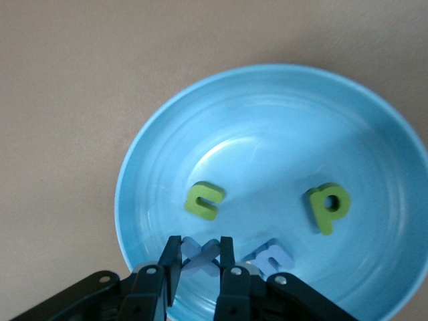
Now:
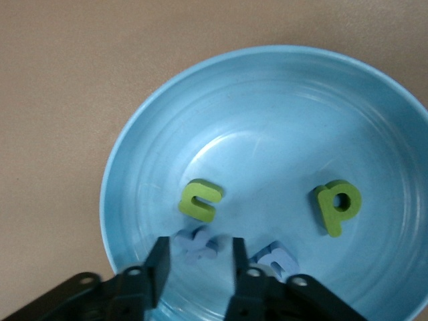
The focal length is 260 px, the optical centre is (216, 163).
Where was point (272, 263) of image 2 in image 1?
[269, 259]
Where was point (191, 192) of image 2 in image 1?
[196, 193]
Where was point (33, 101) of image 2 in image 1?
[56, 112]
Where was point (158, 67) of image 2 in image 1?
[166, 81]
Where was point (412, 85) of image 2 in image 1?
[396, 96]
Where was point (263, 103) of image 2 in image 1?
[260, 113]
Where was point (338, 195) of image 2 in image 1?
[328, 197]
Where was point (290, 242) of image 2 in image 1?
[286, 239]
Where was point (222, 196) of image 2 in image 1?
[223, 197]
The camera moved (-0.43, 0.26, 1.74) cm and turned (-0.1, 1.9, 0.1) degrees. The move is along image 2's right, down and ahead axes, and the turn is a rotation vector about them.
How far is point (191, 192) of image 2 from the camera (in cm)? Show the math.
Match in image 1: (196, 193)
Lens distortion: small
Without the rotation = (196, 193) rotated by (0.1, -1.9, -0.1) degrees = (187, 193)
Parallax in x = 187 - 191 = -4 px, too small to triangulate
Depth by eye ≈ 16.2 cm
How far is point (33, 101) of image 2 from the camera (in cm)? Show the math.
Match in image 1: (56, 112)
Lens distortion: small
Without the rotation = (56, 112) rotated by (0.1, -1.9, -0.1) degrees = (44, 111)
Parallax in x = 44 - 33 = 11 px
Pixels from centre = 44 - 216 = -172 px
Depth = (focal length × move right - pixels from centre × move ahead) / parallax = (260 × (-0.43) - (-172) × 1.74) / 11 = (-111.8 - (-299.28)) / 11 = 187.48 / 11 = 17.0 cm
